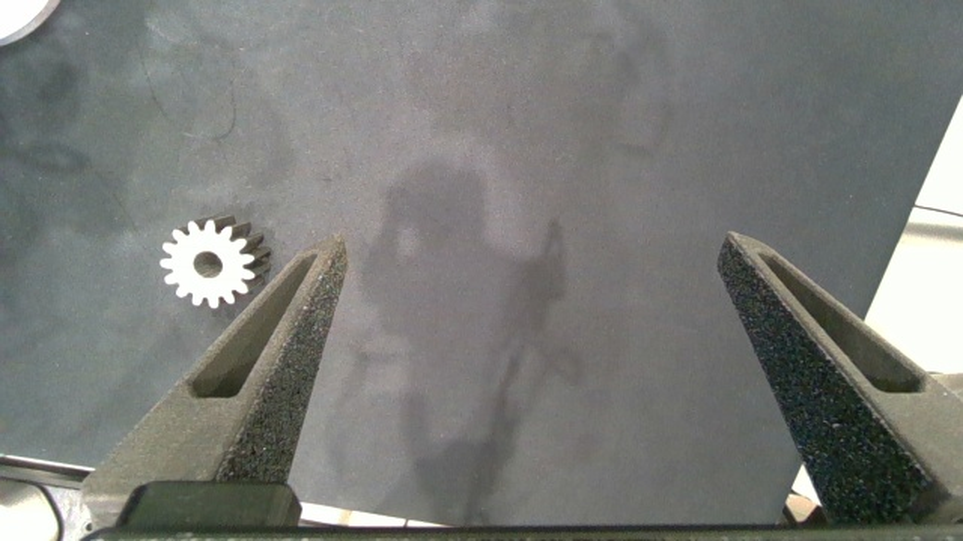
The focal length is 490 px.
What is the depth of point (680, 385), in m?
0.36
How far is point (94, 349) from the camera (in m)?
0.31
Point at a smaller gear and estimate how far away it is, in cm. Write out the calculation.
Location: (218, 263)
Opposite edges: (196, 219), (233, 301)
Apparent span = √((233 - 196)² + (301 - 219)²) = 90 px
Real span ≈ 5.0 cm
Distance = focal length × real span / apparent span = 490 × 5.0 / 90 = 27.2 cm
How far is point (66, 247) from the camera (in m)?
0.29
